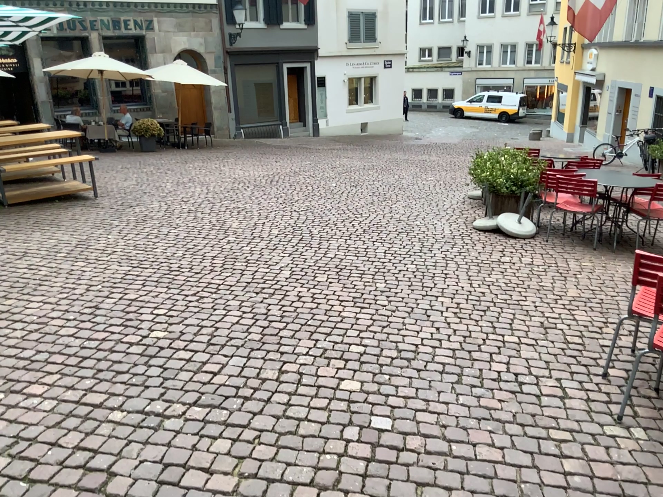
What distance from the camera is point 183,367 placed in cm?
307

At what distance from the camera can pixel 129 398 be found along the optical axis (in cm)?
274

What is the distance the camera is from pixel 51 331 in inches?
138

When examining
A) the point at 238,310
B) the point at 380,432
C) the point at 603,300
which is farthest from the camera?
the point at 603,300

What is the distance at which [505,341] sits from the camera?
3535mm

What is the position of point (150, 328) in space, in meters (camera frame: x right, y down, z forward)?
(-1.15, 0.52, 3.58)

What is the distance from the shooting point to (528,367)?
10.4ft

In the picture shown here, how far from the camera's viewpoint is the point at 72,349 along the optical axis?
3271 millimetres

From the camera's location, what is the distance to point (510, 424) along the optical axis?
102 inches

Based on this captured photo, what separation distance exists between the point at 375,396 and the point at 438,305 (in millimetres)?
1513

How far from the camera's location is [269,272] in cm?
495

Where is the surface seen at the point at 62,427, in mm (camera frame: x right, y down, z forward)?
(-1198, 811, 2494)

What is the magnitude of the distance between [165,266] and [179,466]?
298 cm

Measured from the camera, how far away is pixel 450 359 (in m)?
3.25

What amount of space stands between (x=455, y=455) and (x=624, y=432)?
2.78ft

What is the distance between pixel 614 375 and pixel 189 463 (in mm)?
2357

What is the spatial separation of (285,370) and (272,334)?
0.51 metres

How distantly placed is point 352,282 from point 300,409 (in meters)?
2.13

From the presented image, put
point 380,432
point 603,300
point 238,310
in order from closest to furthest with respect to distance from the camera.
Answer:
1. point 380,432
2. point 238,310
3. point 603,300

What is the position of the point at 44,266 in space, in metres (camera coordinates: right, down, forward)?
(-2.53, 0.16, 4.92)

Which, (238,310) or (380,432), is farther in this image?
(238,310)
